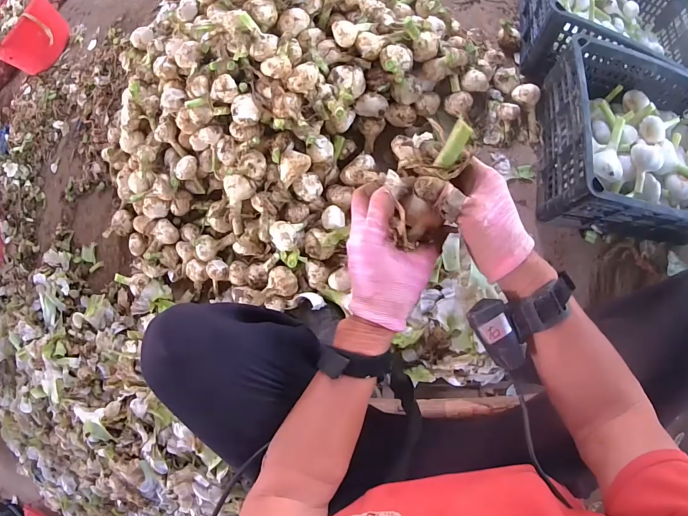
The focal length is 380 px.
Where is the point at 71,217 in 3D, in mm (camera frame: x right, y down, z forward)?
(-698, -86, 800)

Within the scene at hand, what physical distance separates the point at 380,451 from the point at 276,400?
0.537ft

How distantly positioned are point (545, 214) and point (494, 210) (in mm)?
422

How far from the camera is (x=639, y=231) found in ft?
2.155

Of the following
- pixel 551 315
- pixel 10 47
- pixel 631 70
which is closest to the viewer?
pixel 551 315

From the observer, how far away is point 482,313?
32.0 centimetres

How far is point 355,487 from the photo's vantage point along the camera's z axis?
34.1 centimetres

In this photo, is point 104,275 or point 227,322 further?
point 104,275

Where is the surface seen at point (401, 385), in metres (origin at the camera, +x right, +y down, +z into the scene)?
(0.071, 0.159, 0.455)

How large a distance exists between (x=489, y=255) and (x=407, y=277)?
7.5cm

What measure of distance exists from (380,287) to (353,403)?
109 mm

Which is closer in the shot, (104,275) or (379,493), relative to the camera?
(379,493)

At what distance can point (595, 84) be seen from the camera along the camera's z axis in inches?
23.23

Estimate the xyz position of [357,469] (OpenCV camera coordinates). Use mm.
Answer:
(17, 233, 376)

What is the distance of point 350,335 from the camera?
13.45 inches

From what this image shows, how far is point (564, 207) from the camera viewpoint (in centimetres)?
56.5

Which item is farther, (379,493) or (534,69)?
(534,69)

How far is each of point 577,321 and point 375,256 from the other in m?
0.194

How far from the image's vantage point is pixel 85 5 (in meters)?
0.900

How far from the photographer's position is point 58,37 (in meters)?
0.784

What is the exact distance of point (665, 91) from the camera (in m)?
0.522

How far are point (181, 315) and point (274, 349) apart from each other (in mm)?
104

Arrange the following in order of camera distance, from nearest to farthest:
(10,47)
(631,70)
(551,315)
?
(551,315), (631,70), (10,47)
